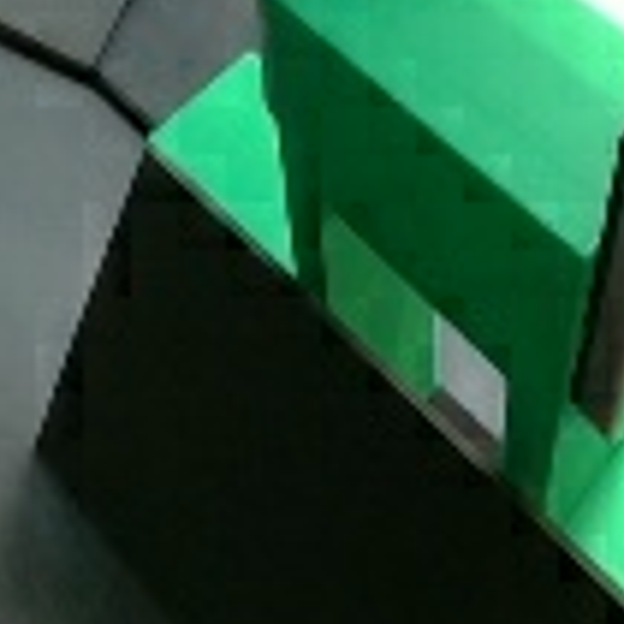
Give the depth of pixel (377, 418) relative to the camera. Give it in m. 0.142
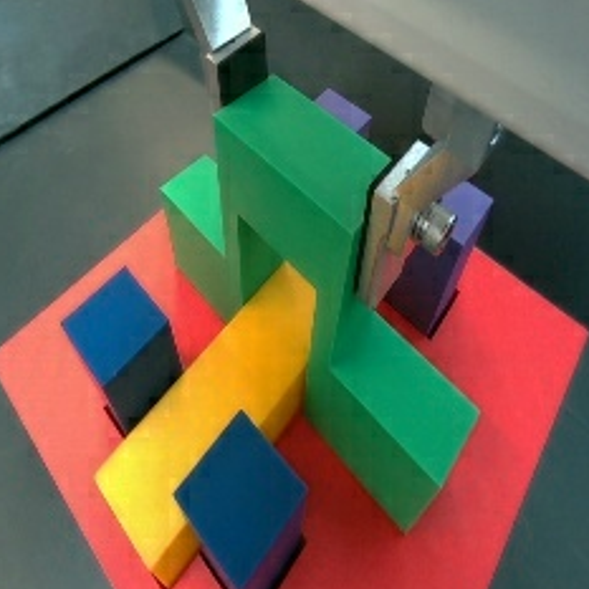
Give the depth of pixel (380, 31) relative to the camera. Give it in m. 0.070
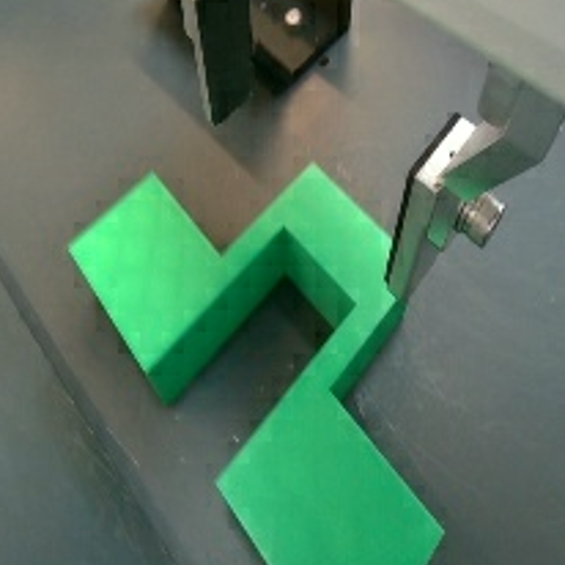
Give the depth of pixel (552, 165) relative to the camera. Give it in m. 0.230
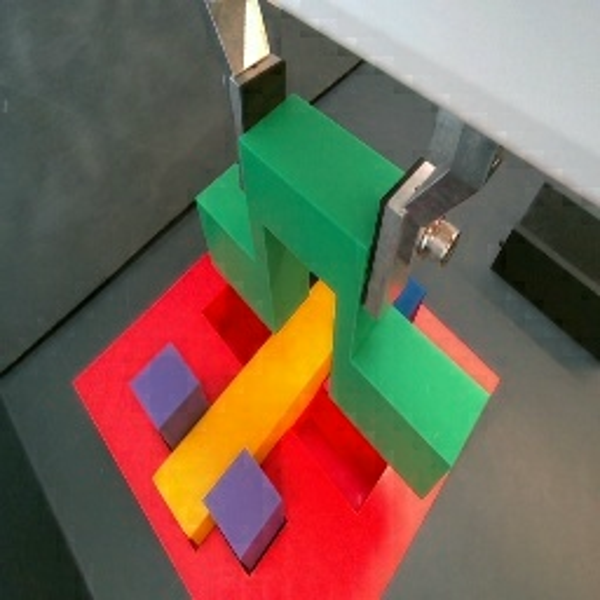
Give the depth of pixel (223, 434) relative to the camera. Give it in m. 0.231
